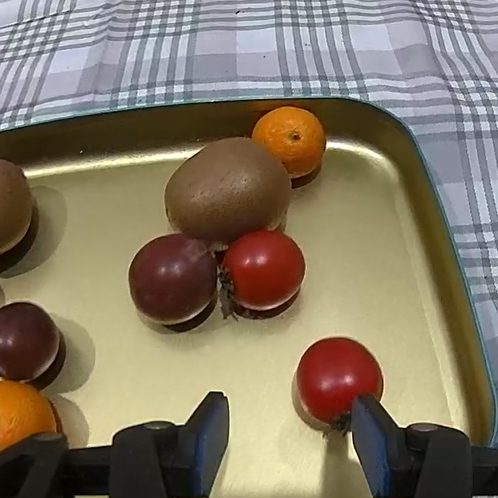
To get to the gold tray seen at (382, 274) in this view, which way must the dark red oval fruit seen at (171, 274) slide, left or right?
Right.
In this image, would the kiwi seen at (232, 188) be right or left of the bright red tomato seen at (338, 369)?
Left.
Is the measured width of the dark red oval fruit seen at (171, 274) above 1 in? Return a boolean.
True
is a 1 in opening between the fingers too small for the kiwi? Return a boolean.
True
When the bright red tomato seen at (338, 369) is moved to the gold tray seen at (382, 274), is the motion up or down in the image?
Up.
